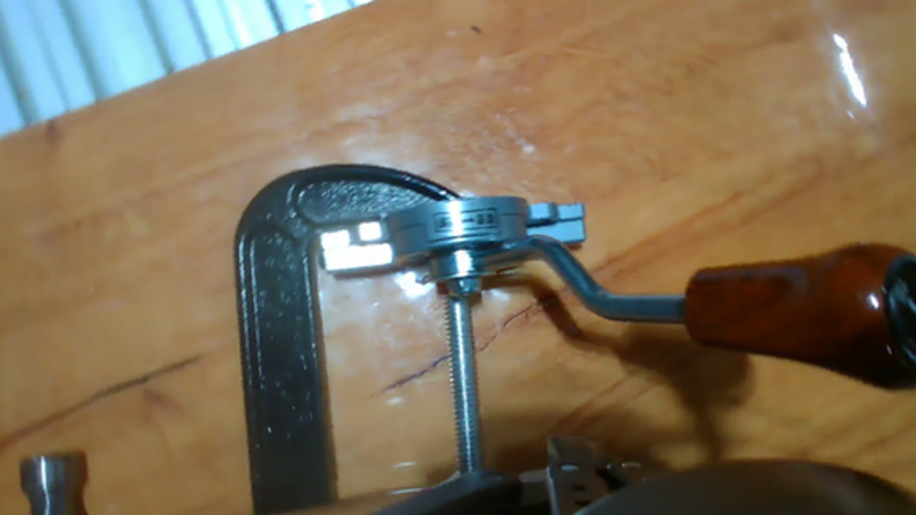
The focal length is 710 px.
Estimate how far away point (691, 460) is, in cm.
42.7
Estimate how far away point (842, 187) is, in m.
0.436
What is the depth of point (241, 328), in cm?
41.6
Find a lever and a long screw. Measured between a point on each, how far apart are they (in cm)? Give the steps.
Lever: pixel (839, 309), depth ≈ 20.4 cm
Long screw: pixel (458, 303), depth ≈ 40.7 cm
Gap across the image ≈ 10.6 cm
Depth gap = 40.7 - 20.4 = 20.3 cm
Distance = sqrt(gap across the image^2 + depth gap^2) = sqrt(10.6^2 + 20.3^2) = 22.9 cm
